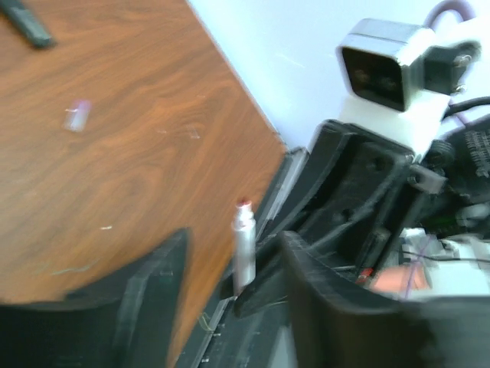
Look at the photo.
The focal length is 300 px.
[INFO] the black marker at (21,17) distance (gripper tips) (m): 0.351
